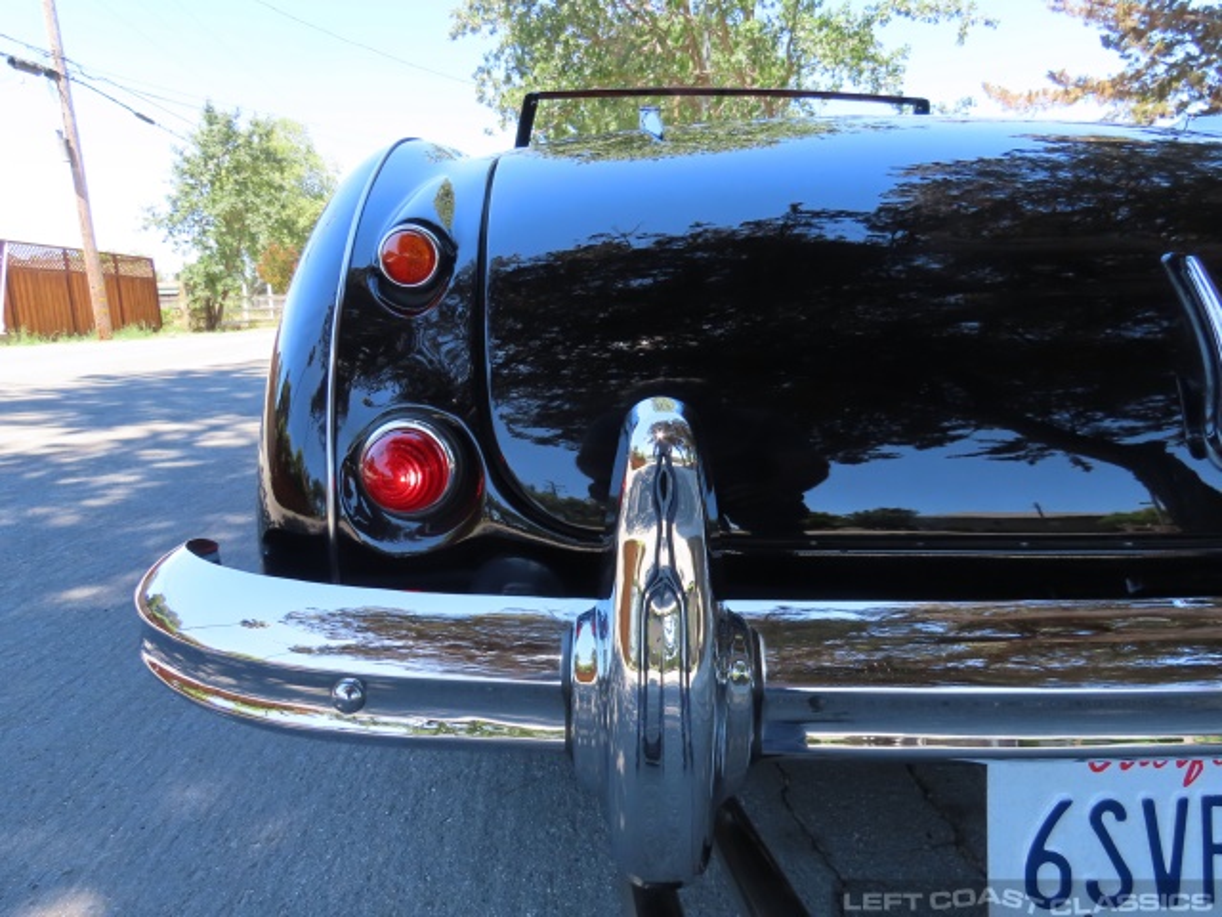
the red tail light lens near (407,469) grasp width: 3 inches
Euclidean distance the chrome trim strip near (337,358) to the red tail light lens near (407,469): 5 inches
depth at the chrome trim strip near (337,358): 36 inches
the red tail light lens near (407,469) camera distance: 34 inches
